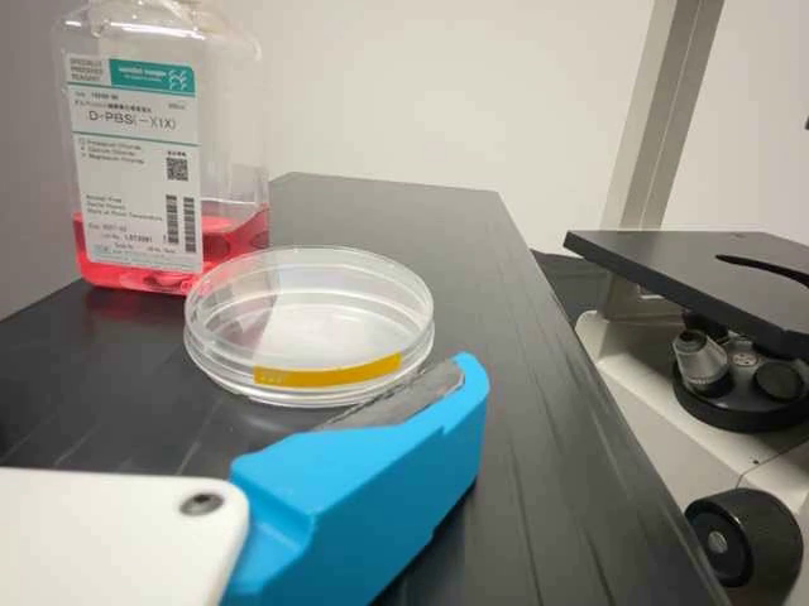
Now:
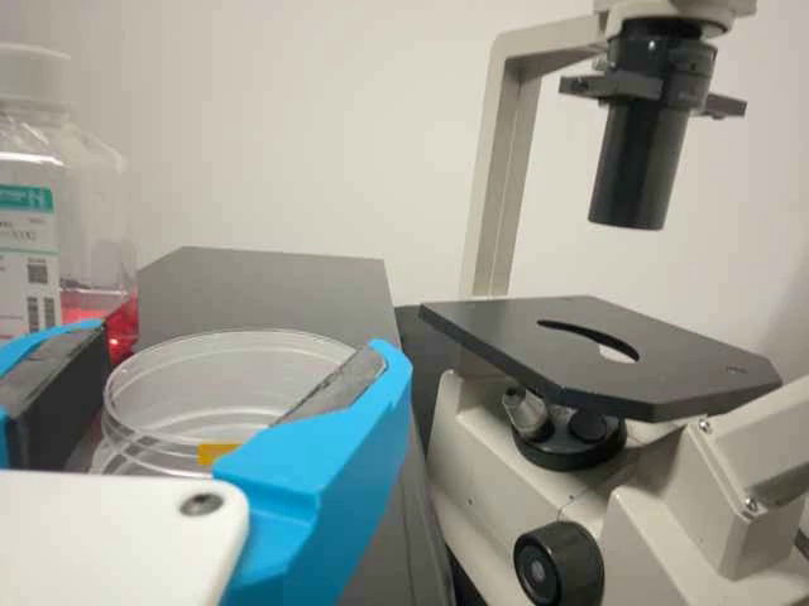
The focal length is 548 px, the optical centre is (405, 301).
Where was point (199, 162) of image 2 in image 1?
[300, 91]
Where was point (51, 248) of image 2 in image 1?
[191, 139]
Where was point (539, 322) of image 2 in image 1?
[718, 257]
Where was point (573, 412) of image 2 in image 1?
[758, 365]
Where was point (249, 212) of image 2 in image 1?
[348, 145]
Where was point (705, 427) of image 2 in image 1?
out of view
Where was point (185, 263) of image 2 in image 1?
[297, 187]
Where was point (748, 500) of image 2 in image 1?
out of view
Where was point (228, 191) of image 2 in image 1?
[327, 122]
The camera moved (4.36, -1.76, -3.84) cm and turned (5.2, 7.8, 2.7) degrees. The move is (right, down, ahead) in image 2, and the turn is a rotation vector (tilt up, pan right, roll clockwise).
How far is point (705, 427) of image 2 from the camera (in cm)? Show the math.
Same point in image 1: out of view, so can't triangulate
Estimated depth ≈ 28.7 cm
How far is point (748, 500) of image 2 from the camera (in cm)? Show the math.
Same point in image 1: out of view, so can't triangulate
Estimated depth ≈ 26.5 cm
